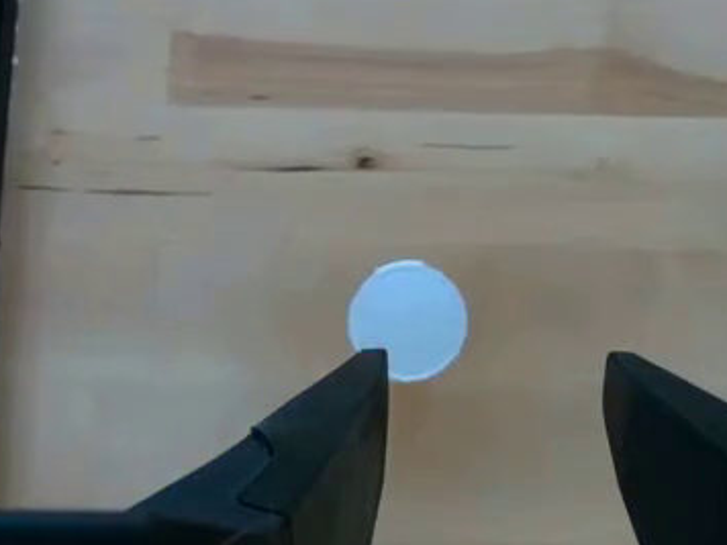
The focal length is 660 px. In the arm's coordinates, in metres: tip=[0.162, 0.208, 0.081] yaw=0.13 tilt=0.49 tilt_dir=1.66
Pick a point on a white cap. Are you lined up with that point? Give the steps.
White cap: pixel (409, 305)
Going straight down, the gripper lands at: (473, 372)
Gap right in the picture ≈ -0.018 m
Gap up in the picture ≈ 0.016 m
Picture right, in the arm's axes = (cos(yaw), sin(yaw)) = (cos(0.13), sin(0.13)) = (0.992, 0.130)
Picture up, in the arm's axes = (-sin(yaw), cos(yaw)) = (-0.130, 0.992)
Move = gap right · picture right + gap up · picture up = -0.018 · (0.992, 0.130) + 0.016 · (-0.130, 0.992) = (-0.020, 0.014) m
New position = tip + move = (0.162, 0.208) + (-0.020, 0.014) = (0.142, 0.222) m
Distance to move = √((-0.020)² + 0.014²) = 0.024 m
Lined up (within 0.02 m)? 0.024 ≥ 0.02, so no
